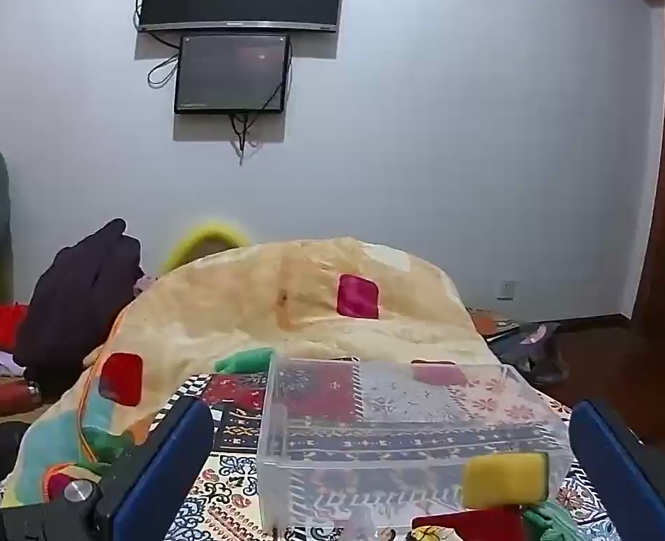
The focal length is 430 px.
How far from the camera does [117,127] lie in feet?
4.592

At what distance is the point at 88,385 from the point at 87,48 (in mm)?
1337

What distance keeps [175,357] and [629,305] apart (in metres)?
2.363

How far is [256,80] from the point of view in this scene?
1372 millimetres

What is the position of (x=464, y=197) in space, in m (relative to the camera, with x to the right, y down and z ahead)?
(0.539, -0.305, 1.700)

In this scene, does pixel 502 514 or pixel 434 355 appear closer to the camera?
pixel 502 514

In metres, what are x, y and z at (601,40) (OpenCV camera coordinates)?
(1.264, -1.147, 1.565)

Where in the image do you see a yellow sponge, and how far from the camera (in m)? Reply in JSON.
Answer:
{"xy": [506, 480], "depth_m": 0.217}

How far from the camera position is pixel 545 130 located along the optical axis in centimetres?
166.3

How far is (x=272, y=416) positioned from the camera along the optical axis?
0.321 metres

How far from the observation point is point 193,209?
1.545m

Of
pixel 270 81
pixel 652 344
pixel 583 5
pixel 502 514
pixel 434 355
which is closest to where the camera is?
pixel 502 514

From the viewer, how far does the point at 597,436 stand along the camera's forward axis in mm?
87

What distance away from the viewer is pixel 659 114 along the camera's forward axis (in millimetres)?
1681

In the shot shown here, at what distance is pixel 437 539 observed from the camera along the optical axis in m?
0.225

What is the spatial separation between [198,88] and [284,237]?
25.58 inches

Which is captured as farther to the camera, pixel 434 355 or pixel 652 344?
pixel 652 344

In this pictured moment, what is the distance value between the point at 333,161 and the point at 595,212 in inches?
52.10

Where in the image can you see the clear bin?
(413, 428)

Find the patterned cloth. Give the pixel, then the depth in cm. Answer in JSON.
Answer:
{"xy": [211, 532], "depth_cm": 27.1}
